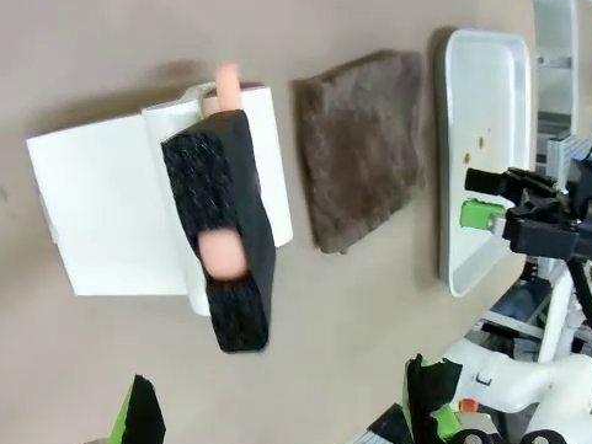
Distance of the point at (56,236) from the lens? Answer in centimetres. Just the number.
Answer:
24.2
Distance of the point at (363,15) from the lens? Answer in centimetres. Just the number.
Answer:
39.3
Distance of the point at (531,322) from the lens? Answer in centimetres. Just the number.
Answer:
198.8
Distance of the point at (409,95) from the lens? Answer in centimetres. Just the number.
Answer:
43.0
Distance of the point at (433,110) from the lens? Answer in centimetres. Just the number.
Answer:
50.9
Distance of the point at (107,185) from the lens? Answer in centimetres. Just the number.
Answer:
22.3
